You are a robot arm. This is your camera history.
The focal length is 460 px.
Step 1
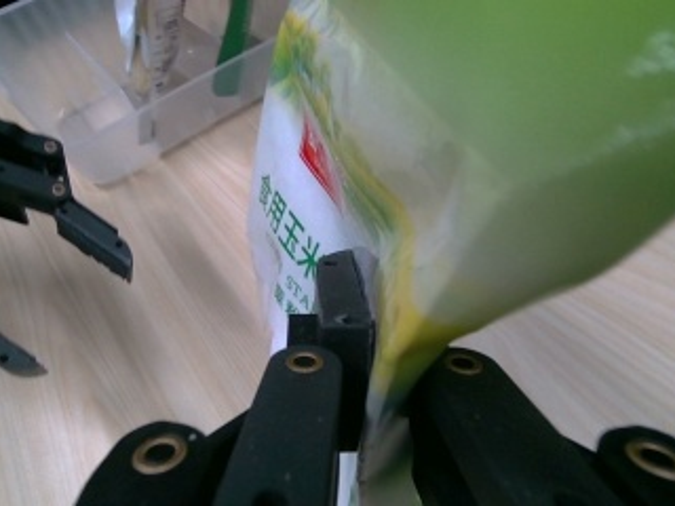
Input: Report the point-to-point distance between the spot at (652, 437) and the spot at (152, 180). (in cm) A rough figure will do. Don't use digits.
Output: thirty-five centimetres
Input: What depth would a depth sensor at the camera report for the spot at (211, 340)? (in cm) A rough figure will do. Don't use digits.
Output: twenty-six centimetres
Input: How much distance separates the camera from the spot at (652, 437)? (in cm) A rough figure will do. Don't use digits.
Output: six centimetres
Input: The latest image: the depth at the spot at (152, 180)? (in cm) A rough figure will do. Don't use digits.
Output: thirty-five centimetres
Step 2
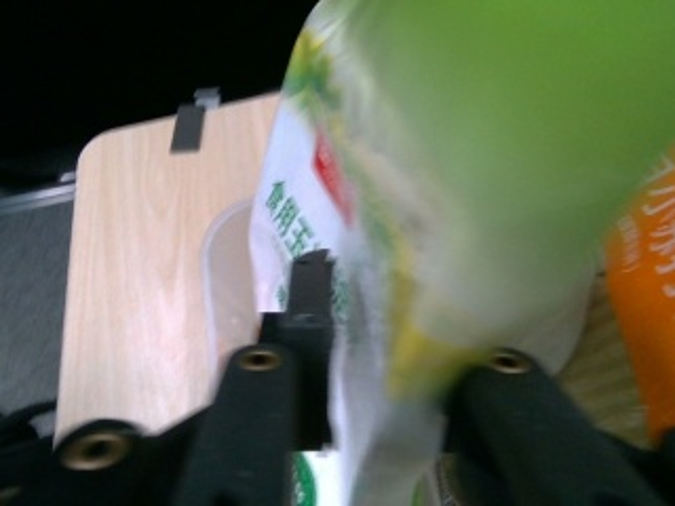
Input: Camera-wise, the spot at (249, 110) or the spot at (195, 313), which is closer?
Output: the spot at (195, 313)
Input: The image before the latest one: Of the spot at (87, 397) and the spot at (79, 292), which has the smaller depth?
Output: the spot at (87, 397)
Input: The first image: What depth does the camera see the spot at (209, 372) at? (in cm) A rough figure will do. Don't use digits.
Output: twenty-five centimetres
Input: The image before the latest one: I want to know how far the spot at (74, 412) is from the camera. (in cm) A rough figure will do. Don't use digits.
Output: twenty-four centimetres
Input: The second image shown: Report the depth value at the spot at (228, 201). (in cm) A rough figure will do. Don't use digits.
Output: thirty-one centimetres
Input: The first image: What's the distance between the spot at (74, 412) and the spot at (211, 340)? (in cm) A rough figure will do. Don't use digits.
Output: eight centimetres
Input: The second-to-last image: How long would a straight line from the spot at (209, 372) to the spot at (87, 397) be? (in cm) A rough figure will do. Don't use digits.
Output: seven centimetres
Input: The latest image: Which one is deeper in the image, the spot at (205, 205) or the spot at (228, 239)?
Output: the spot at (205, 205)
